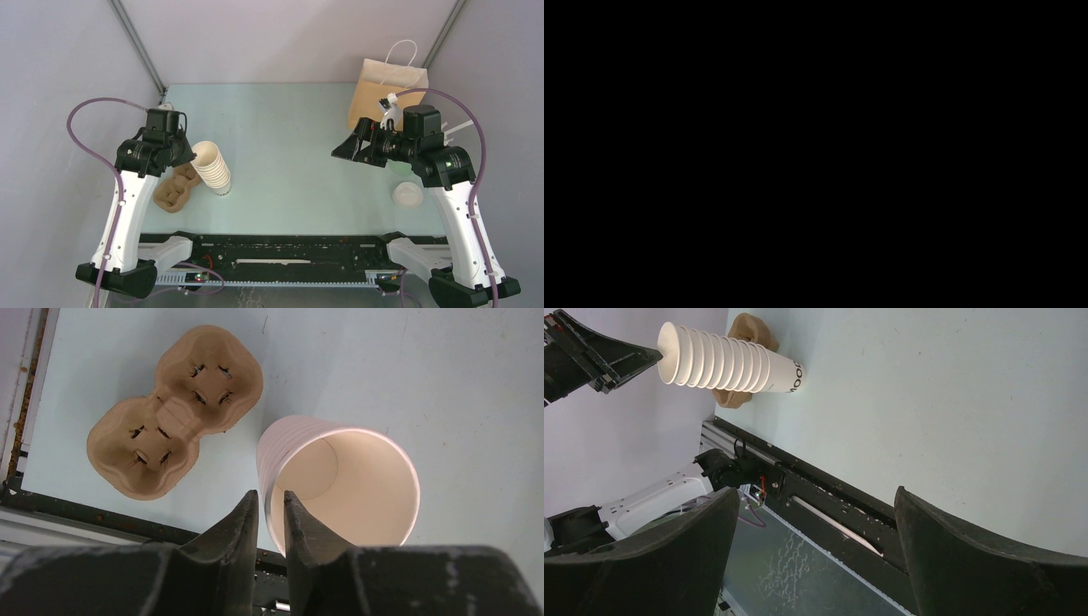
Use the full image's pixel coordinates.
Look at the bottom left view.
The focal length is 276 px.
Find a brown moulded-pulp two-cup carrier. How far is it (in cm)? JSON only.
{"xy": [173, 411], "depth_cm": 30.4}
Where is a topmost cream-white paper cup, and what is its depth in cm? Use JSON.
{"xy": [359, 482], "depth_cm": 22.0}
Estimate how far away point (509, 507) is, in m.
0.488
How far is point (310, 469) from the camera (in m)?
0.274
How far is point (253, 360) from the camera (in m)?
0.309
